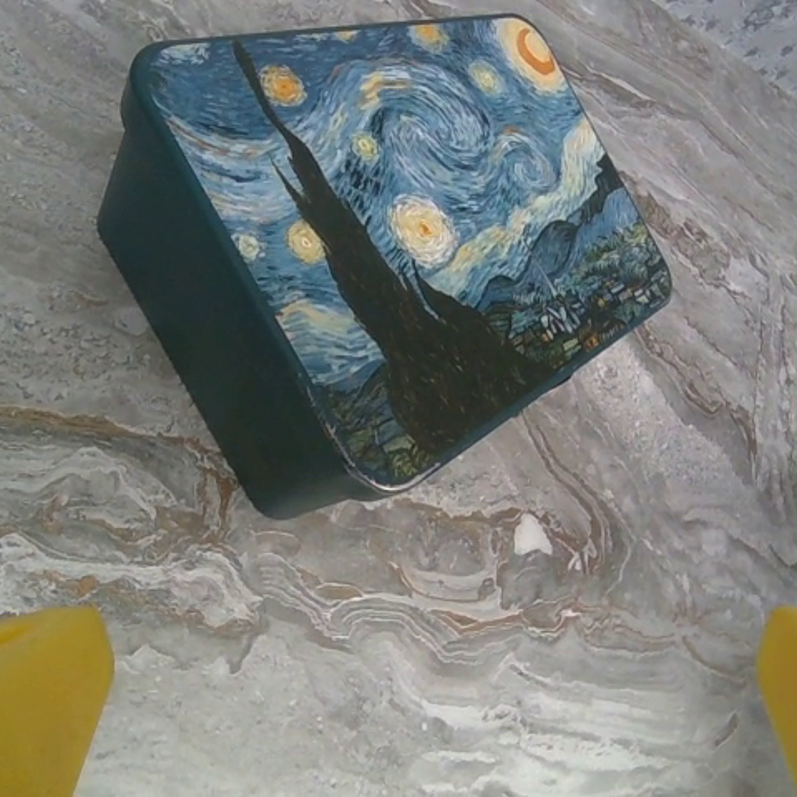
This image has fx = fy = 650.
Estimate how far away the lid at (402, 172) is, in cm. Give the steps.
Actual span ≈ 12.6 cm
Endpoints: (327, 32), (526, 404)
Apparent span = sqrt((526 - 327)^2 + (404 - 32)^2) = 422 px
Depth = focal length * actual span / apparent span = 650 * 12.6 / 422 = 19.4 cm
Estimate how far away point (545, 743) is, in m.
0.257
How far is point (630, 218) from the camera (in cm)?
25.8
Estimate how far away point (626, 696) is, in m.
0.287
